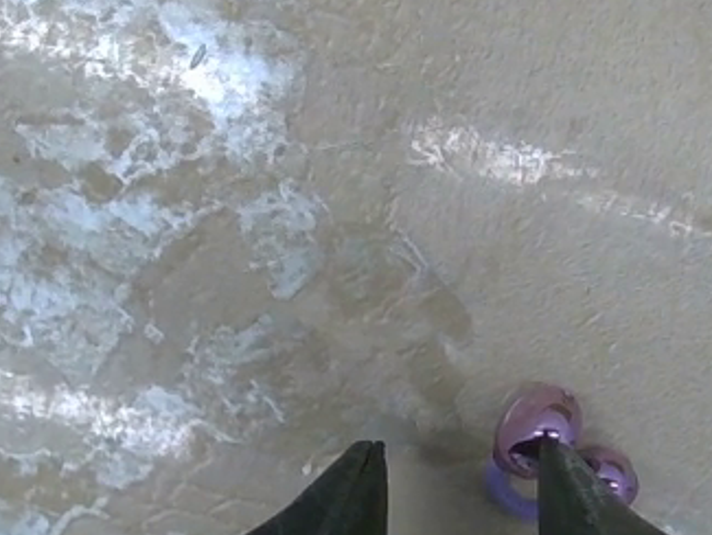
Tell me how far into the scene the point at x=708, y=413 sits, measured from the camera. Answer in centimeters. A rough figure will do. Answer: approx. 16 cm
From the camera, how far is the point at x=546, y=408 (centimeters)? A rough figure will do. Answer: approx. 16 cm
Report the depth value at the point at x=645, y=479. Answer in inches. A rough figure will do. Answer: approx. 6 in
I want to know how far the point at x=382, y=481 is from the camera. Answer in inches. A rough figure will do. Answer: approx. 5 in
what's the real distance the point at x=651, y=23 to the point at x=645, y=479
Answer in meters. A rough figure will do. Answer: approx. 0.09 m
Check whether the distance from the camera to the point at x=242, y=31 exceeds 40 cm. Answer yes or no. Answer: no
